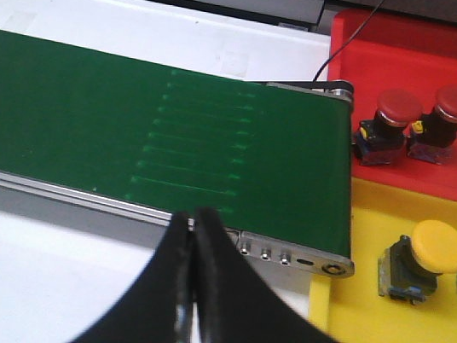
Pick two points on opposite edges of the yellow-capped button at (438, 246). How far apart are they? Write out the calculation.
Actual span ≈ 3.6 cm
Opposite edges: (438, 221), (438, 272)
Span in pixels = 272 − 221 = 51 px
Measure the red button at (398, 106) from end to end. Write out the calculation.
Actual span ≈ 3.7 cm
Opposite edges: (378, 106), (421, 106)
Span in pixels = 421 − 378 = 43 px
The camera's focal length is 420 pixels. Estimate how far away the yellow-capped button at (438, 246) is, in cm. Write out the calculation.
Distance from the camera = focal length × actual span ÷ span in pixels = 420 × 3.6 ÷ 51 = 29.6 cm
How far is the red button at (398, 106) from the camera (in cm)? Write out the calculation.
Distance from the camera = focal length × actual span ÷ span in pixels = 420 × 3.7 ÷ 43 = 36.1 cm
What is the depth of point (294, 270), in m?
0.350
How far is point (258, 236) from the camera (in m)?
0.294
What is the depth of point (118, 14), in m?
0.555
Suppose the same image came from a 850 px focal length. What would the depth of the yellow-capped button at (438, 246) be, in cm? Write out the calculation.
Distance from the camera = focal length × actual span ÷ span in pixels = 850 × 3.6 ÷ 51 = 60.0 cm
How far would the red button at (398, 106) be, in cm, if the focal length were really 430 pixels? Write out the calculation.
Distance from the camera = focal length × actual span ÷ span in pixels = 430 × 3.7 ÷ 43 = 37.0 cm
